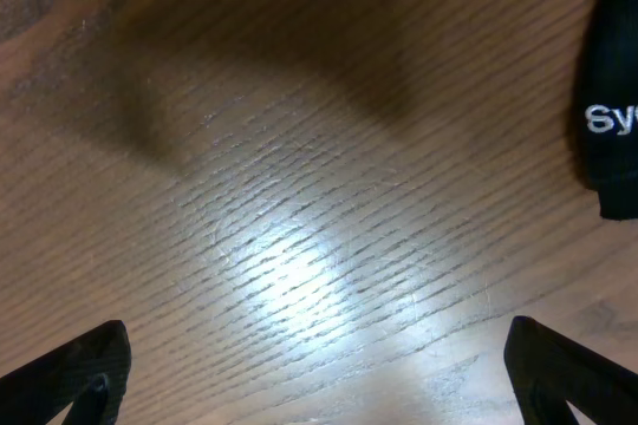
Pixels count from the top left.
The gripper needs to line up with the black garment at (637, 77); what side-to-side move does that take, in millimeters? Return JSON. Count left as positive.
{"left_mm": -99}
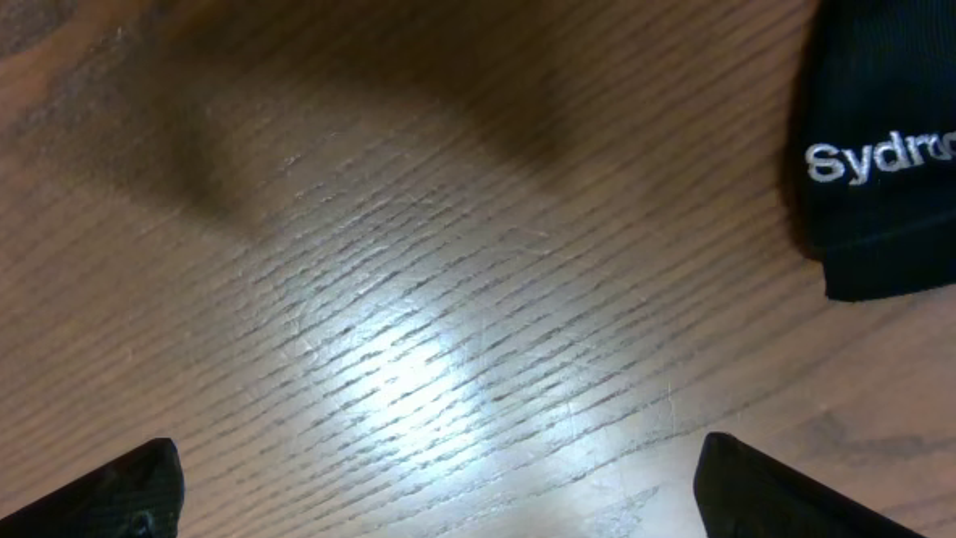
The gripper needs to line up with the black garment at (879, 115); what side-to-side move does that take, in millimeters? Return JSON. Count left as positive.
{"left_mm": -100}
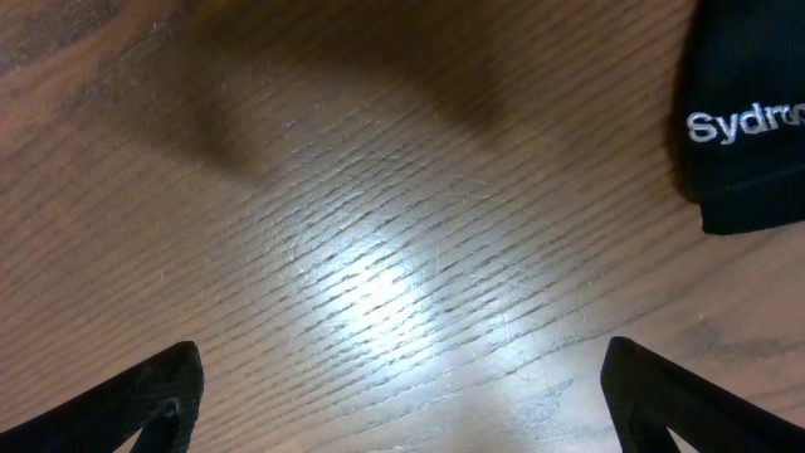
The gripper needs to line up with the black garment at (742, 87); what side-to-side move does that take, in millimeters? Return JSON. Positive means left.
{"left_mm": -99}
